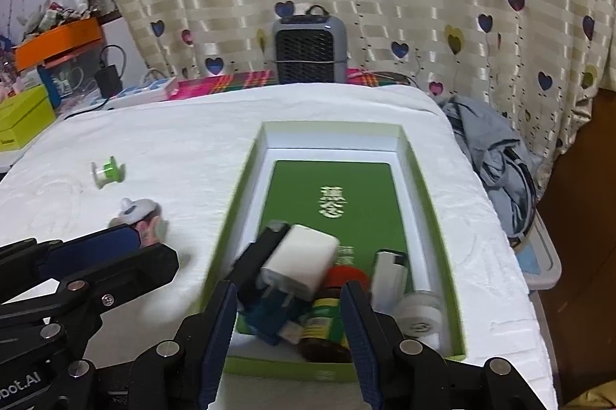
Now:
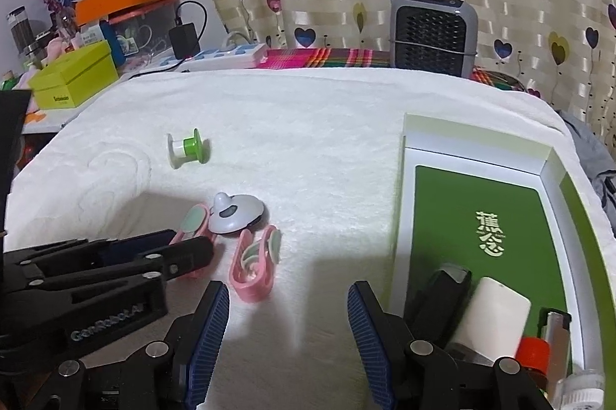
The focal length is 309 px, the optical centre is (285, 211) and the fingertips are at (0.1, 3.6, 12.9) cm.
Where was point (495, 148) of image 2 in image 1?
[348, 135]
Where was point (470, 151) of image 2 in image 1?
[325, 141]
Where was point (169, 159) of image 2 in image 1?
[94, 182]
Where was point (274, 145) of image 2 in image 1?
[171, 161]
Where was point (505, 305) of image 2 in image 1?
[308, 240]
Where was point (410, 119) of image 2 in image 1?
[266, 125]
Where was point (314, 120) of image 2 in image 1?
[202, 137]
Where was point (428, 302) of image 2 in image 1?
[253, 248]
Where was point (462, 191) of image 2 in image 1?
[314, 174]
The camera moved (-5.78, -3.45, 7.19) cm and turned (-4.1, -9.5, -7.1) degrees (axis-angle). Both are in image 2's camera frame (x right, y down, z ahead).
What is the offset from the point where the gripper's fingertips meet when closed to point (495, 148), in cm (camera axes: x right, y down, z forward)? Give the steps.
Match in image 1: (348, 135)
Lens distortion: too large to triangulate
Estimated depth ≈ 21.7 cm
Right of the camera ≈ 18.1 cm
Down from the camera ≈ -5.4 cm
Offset = (right, down, depth) - fingertips = (18.1, -5.4, 21.7) - (0.1, 3.6, 12.9) = (18.0, -9.0, 8.8) cm
Would closing now pinch that exact spot? no
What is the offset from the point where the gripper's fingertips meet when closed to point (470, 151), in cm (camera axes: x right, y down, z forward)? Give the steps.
Match in image 1: (325, 141)
Lens distortion: too large to triangulate
Estimated depth ≈ 22.8 cm
Right of the camera ≈ 15.9 cm
Down from the camera ≈ -5.2 cm
Offset = (right, down, depth) - fingertips = (15.9, -5.2, 22.8) - (0.1, 3.6, 12.9) = (15.8, -8.8, 9.9) cm
Would closing now pinch that exact spot? no
